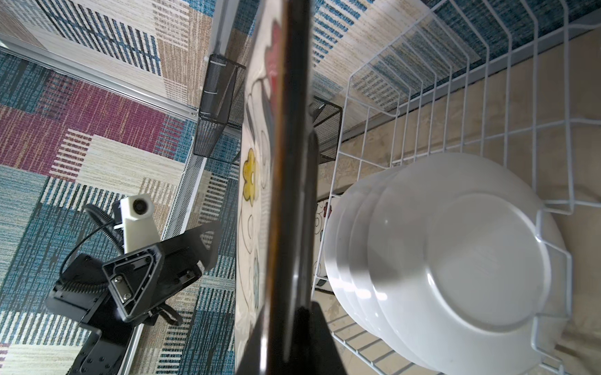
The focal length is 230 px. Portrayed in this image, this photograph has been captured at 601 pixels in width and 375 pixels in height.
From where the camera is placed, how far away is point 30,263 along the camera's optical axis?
0.573m

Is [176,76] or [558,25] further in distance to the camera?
[176,76]

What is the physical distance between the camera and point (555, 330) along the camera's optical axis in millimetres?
220

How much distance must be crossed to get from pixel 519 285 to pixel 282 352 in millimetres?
249

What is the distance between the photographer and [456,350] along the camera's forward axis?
0.670ft

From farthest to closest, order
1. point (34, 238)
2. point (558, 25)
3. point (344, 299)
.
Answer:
point (34, 238) > point (558, 25) > point (344, 299)

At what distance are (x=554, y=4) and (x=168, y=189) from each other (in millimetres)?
888

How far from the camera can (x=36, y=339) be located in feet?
1.861

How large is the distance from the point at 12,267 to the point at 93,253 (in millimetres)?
164

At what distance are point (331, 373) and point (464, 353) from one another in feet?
0.696

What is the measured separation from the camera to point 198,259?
13.07 inches

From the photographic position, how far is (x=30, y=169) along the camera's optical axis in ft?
1.930

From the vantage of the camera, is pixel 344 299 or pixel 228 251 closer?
pixel 344 299

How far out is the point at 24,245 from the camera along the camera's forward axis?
0.571m

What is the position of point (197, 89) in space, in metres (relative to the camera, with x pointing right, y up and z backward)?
(-0.294, 0.260, -0.645)

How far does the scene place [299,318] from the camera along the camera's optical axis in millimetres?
67

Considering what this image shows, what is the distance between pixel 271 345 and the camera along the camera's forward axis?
0.198 ft

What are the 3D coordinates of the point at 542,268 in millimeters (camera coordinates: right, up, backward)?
(215, -68, -219)

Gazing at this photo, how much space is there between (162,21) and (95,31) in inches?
7.50

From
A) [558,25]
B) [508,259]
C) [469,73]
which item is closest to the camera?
[508,259]

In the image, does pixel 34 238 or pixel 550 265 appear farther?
pixel 34 238

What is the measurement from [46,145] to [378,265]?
2.899 feet

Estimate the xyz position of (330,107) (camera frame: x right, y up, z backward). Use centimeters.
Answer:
(6.8, 17.6, -54.7)
